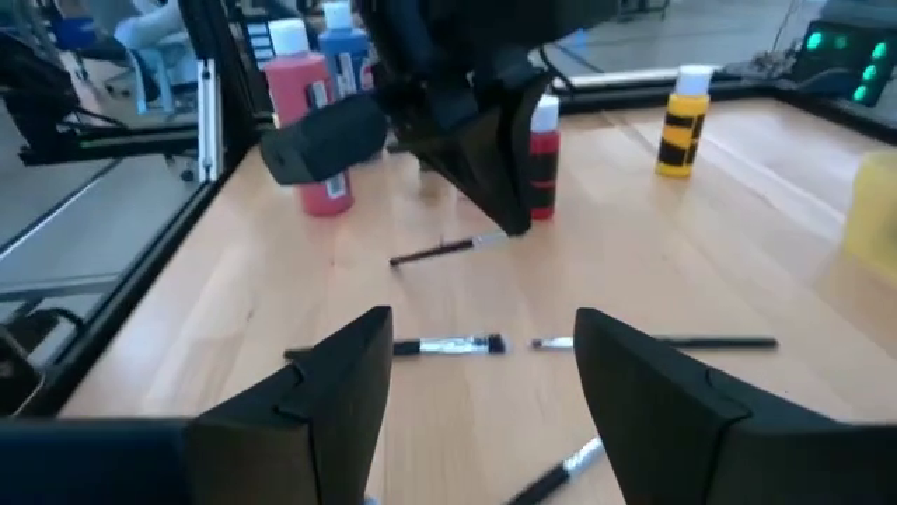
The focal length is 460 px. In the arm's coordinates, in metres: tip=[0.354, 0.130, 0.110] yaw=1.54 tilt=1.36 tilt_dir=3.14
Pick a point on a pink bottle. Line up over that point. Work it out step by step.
Pink bottle: at (297, 75)
Where the gripper would land: below the image
Offset right in the image ≈ -0.129 m
Offset up in the image ≈ 0.291 m
Image right, in the arm's axes = (cos(yaw), sin(yaw)) = (cos(1.54), sin(1.54)) = (0.031, 1.000)
Image up, in the arm's axes = (-sin(yaw), cos(yaw)) = (-1.000, 0.031)
Move = offset right × image right + offset up × image up = -0.129 × (0.031, 1.000) + 0.291 × (-1.000, 0.031) = (-0.295, -0.120) m
Target = tip + move = (0.354, 0.130) + (-0.295, -0.120) = (0.059, 0.010) m
Distance to move = √((-0.295)² + (-0.120)²) = 0.318 m
Lined up before moving (within 0.02 m)? 0.318 ≥ 0.02, so no
